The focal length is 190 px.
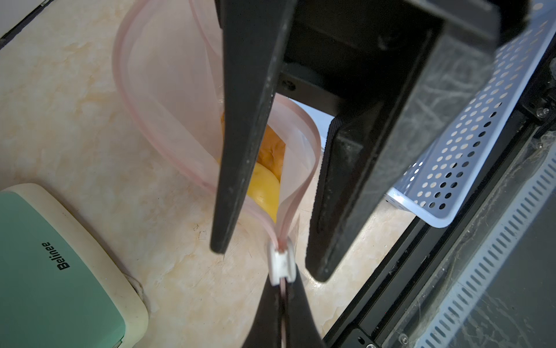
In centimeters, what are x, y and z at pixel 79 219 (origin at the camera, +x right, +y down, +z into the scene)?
(-31.4, 7.8, 30.3)

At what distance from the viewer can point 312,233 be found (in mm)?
80

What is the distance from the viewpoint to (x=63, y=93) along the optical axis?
1.081 ft

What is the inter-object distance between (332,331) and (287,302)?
0.288m

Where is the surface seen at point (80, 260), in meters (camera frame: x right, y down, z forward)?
(-0.266, 0.117, 0.259)

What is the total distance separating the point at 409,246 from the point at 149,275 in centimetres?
40.0

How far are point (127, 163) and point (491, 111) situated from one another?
0.530 m

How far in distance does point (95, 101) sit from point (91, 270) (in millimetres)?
250

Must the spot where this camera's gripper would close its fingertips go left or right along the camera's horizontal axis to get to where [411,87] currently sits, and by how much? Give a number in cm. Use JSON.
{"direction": "right", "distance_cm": 3.4}

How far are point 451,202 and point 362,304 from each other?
0.181 meters

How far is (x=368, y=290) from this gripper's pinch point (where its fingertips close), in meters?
0.262

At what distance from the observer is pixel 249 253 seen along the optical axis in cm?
29.6

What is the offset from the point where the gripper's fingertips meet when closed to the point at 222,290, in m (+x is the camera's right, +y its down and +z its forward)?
(-0.086, 0.121, 0.195)

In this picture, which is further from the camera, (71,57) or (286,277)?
(71,57)

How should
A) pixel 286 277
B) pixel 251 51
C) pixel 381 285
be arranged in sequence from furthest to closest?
pixel 381 285 → pixel 286 277 → pixel 251 51

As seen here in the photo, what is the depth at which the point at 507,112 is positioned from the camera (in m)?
0.233

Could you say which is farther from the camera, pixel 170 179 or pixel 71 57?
pixel 71 57

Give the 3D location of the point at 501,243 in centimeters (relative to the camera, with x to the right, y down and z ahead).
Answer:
(33.2, 10.7, 29.1)

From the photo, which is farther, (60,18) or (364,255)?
(60,18)

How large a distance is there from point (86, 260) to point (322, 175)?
1.146 ft

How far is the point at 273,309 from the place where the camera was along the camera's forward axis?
67 mm

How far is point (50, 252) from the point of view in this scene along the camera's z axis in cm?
24.1

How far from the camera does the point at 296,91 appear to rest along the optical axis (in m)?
0.105

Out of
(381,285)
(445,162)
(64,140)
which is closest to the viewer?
(445,162)

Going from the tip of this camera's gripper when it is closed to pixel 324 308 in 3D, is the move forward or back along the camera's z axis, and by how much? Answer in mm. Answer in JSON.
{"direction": "forward", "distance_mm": 191}

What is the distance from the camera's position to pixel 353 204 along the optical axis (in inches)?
2.39

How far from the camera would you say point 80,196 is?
1.010 feet
